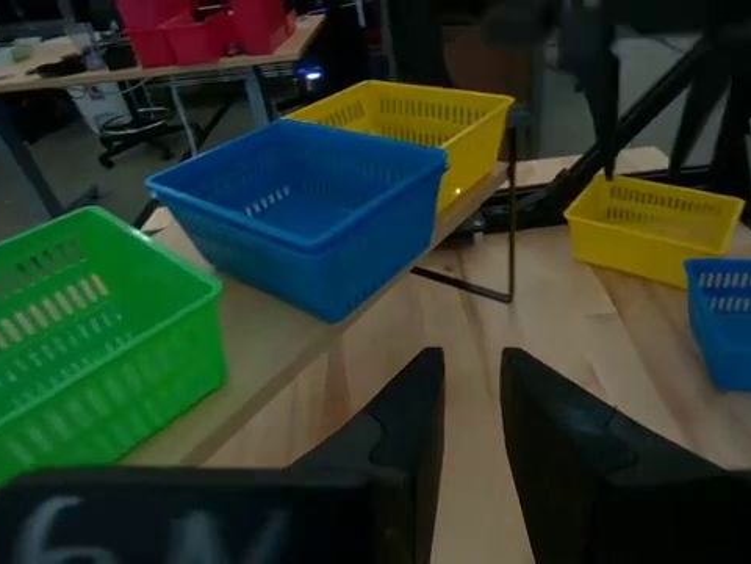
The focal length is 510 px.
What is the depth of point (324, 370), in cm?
45.7
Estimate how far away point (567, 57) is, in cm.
27.0
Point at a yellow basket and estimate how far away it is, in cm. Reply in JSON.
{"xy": [646, 212], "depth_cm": 57.2}
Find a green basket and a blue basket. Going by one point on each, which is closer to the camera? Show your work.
Green basket: pixel (77, 353), depth ~ 29.1 cm
Blue basket: pixel (299, 204), depth ~ 36.8 cm
Depths: 29.1 < 36.8
Answer: green basket
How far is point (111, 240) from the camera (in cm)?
27.9
